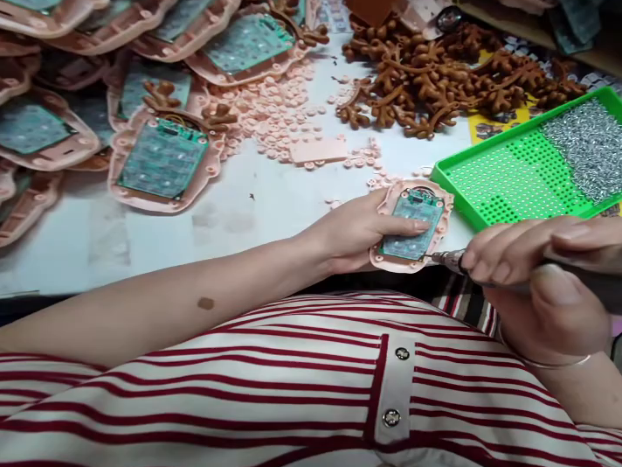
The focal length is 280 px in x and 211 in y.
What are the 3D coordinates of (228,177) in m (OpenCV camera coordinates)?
(-0.075, -0.072, 0.332)

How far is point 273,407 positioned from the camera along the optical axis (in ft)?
0.51

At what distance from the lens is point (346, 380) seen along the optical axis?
0.17 metres

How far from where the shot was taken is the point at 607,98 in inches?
9.26

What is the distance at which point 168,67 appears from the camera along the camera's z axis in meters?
0.33

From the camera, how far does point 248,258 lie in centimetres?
24.0

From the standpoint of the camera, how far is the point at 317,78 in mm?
336

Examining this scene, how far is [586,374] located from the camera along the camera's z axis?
143 millimetres

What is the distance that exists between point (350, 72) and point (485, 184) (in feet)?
0.73

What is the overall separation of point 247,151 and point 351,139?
10.6cm

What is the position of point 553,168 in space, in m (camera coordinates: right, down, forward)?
(0.263, -0.100, 0.251)

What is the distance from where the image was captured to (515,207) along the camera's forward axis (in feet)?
0.82

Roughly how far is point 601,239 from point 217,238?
0.31m

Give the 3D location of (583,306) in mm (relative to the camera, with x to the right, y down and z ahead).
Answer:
(91, 33, 71)

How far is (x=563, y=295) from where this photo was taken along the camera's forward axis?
2.90 inches
